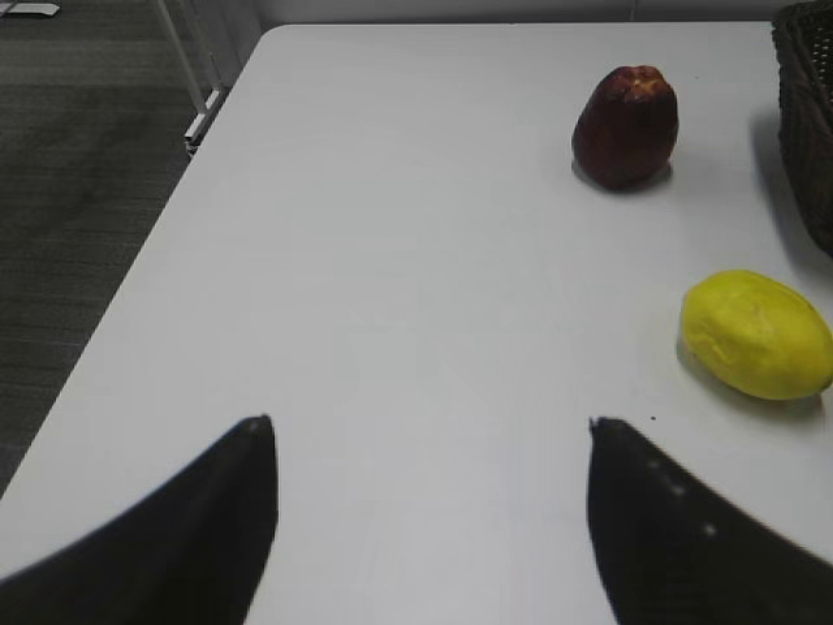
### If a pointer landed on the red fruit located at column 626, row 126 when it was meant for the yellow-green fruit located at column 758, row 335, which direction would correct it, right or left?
right

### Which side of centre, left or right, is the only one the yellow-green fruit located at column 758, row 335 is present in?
right

